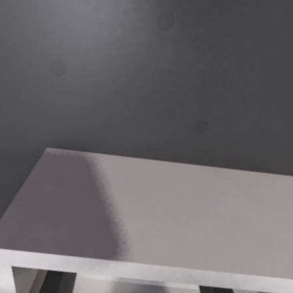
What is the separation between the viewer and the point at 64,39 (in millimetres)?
110

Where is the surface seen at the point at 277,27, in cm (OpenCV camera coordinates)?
(5.0, -4.5, 10.7)

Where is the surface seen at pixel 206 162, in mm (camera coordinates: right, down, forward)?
(30, 8, 138)

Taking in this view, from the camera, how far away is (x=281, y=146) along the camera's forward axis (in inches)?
5.22

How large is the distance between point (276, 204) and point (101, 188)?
7.5 centimetres

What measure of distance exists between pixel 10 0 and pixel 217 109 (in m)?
0.093

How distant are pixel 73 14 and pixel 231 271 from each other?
0.349 ft

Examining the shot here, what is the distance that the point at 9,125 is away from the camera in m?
0.128

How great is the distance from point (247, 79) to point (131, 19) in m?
0.053

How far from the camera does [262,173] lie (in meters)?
0.140

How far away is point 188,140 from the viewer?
0.132 meters

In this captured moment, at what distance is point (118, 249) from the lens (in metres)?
0.087

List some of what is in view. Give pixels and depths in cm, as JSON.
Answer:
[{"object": "bin", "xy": [171, 235], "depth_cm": 9.5}]

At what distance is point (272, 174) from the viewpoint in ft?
0.460

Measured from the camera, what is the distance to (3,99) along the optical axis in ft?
0.400
